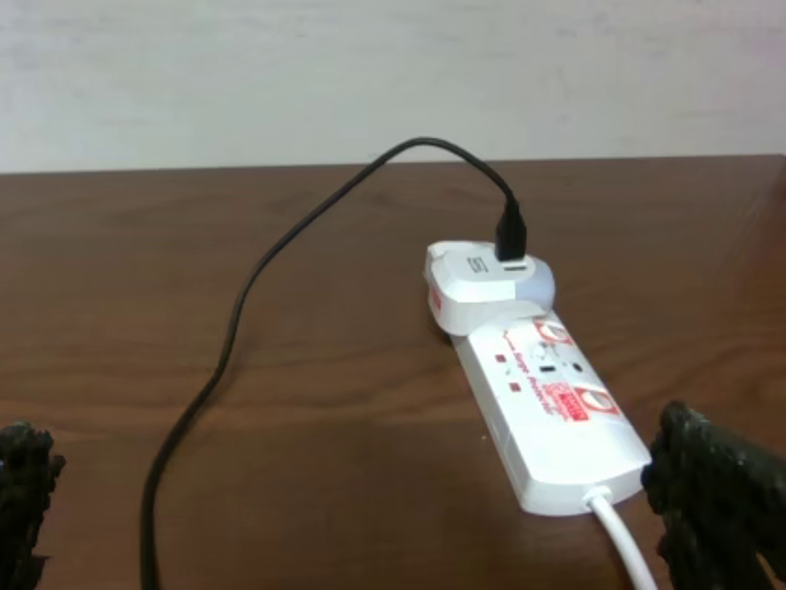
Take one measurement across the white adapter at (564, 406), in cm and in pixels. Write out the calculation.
Physical size ≈ 6.6 cm
Edge pixels: (492, 439), (606, 387)
Size in pixels = √((606 − 492)² + (439 − 387)²) = 125 px
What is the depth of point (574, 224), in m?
0.526
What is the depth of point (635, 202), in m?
0.565
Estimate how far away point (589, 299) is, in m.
0.427
